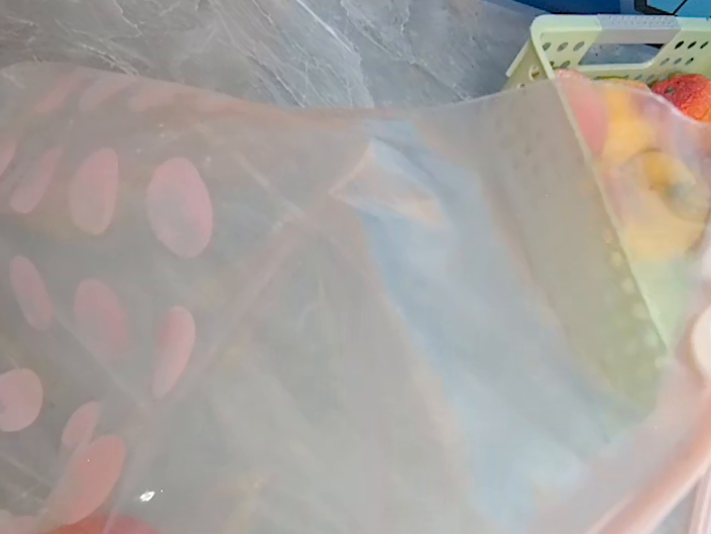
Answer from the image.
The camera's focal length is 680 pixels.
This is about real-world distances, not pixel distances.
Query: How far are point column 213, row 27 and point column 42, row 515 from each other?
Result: 27.2 cm or so.
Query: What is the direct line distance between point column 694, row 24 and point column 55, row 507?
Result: 48.9 cm or so.
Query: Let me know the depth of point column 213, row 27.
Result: Roughly 42.9 cm.
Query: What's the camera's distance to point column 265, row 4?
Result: Close to 45.2 cm.
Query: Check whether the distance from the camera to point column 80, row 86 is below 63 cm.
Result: yes
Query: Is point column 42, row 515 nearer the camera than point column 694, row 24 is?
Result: yes
